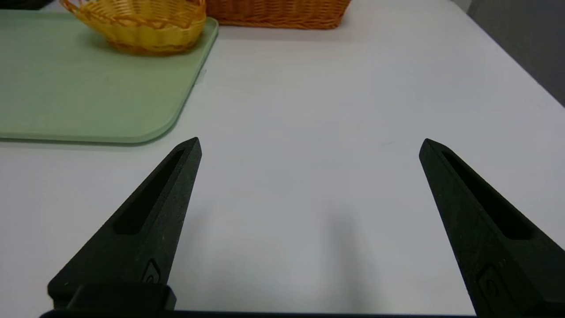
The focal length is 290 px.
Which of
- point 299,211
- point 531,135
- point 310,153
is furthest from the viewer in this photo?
point 531,135

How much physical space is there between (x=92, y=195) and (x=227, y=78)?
18.4 centimetres

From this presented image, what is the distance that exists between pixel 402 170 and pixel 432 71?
0.594 feet

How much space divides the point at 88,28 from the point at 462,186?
1.627 feet

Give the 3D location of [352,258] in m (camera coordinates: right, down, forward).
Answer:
(0.044, 0.062, 0.183)

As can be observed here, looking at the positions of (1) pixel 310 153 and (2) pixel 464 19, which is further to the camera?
(2) pixel 464 19

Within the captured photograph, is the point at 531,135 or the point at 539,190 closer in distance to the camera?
the point at 539,190

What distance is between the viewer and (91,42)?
0.375 metres

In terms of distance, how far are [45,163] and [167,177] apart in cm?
21.1

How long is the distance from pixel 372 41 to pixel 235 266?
14.02 inches

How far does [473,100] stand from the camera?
12.08 inches

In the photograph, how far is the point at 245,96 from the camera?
30.4cm

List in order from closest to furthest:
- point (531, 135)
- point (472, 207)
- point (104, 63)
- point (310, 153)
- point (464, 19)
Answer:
point (472, 207) → point (310, 153) → point (531, 135) → point (104, 63) → point (464, 19)

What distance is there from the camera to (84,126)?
263 mm

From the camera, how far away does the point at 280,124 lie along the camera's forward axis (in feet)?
0.895

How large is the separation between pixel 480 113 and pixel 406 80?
0.279ft

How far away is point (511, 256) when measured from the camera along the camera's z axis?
0.067 meters

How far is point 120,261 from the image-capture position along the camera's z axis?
63 mm

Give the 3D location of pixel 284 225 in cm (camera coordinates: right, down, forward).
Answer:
(-0.1, 4.5, 19.9)

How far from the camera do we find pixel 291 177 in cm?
22.8

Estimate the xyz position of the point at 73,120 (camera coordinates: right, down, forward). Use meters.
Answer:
(-0.200, -0.038, 0.268)

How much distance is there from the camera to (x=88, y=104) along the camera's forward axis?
287 mm
